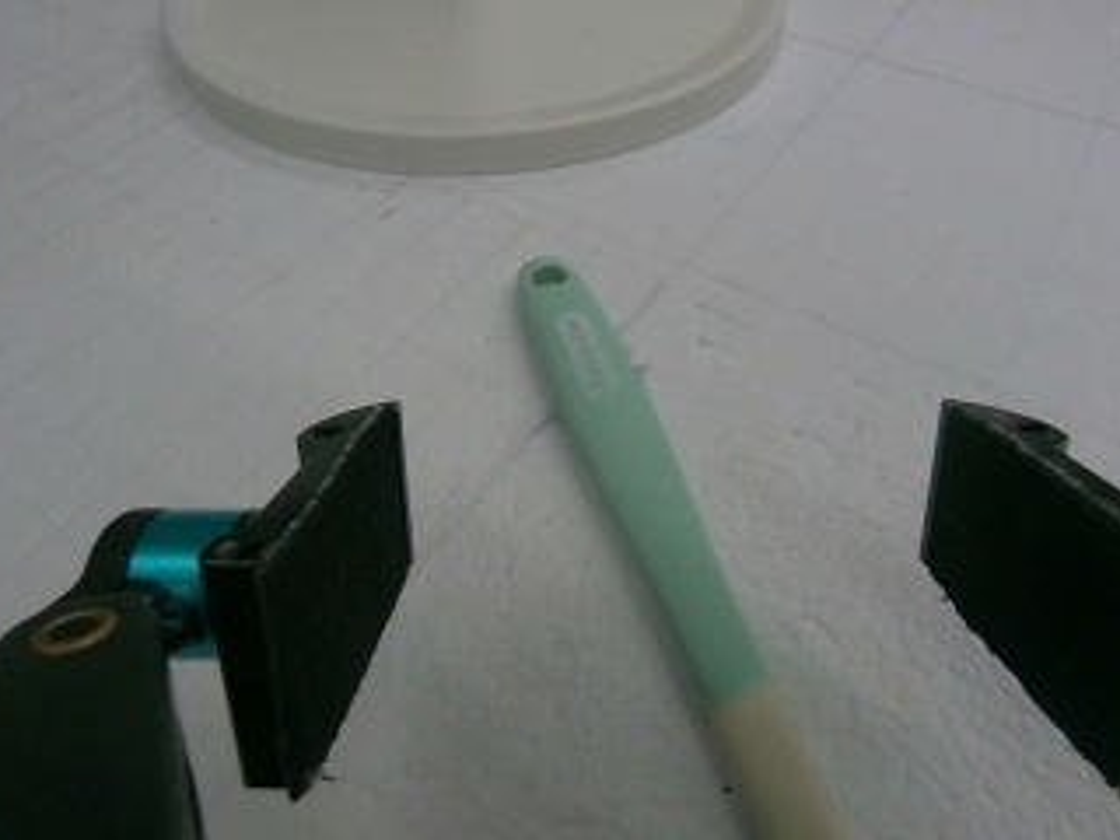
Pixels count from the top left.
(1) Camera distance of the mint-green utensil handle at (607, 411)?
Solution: Approx. 0.15 m.
